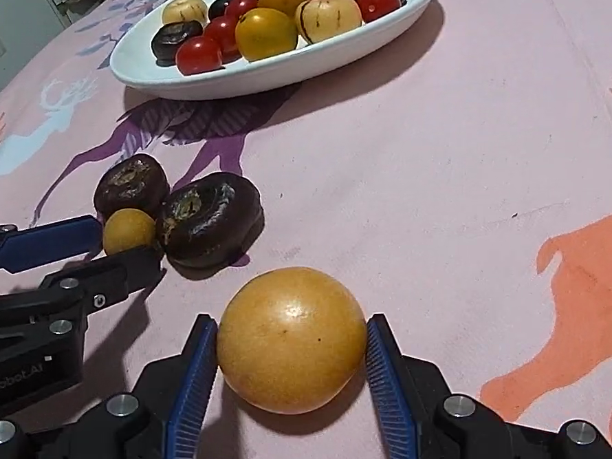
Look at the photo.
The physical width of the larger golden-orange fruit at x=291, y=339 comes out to 4 cm.
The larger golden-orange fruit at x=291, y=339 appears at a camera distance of 11 cm.
